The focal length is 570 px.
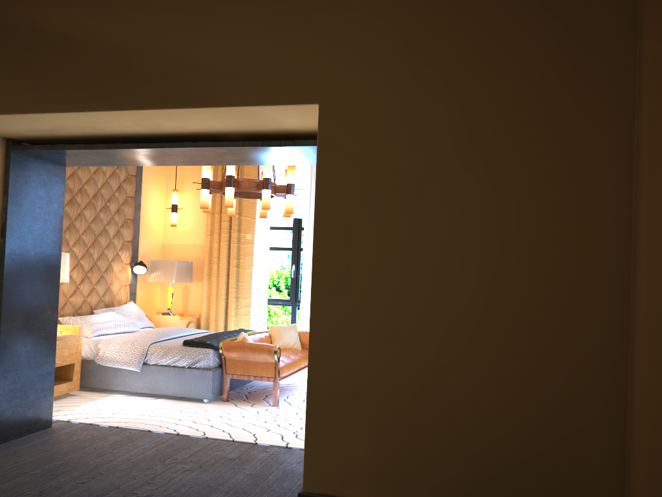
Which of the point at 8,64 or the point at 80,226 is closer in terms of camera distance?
the point at 8,64

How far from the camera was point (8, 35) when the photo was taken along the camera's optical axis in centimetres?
349

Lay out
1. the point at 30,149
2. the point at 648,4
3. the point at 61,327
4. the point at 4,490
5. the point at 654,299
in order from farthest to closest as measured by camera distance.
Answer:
the point at 61,327
the point at 30,149
the point at 4,490
the point at 648,4
the point at 654,299

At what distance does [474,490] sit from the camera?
274 centimetres

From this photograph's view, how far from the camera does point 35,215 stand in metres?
4.37

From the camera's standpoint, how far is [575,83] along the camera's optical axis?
8.84 ft

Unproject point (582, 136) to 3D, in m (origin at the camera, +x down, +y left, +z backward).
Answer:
(-0.58, -1.17, -2.68)

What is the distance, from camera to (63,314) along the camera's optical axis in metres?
6.39

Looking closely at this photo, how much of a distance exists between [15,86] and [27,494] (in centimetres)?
239

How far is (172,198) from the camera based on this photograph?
8.26 meters

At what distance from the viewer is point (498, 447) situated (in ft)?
8.91

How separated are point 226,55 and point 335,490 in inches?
93.4

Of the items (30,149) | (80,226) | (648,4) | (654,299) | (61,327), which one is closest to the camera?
(654,299)

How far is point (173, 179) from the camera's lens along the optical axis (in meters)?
8.53

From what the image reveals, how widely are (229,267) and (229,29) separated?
5239mm

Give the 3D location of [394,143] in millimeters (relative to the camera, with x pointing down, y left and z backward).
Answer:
(-587, -321, -2891)

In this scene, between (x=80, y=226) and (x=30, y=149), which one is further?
(x=80, y=226)

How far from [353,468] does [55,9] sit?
123 inches

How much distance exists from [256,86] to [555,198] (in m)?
1.64

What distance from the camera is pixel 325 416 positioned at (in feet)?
9.60

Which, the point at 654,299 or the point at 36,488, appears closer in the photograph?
the point at 654,299

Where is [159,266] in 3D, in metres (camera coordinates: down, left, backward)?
(0.09, 2.32, -7.76)

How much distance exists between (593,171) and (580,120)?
0.83ft
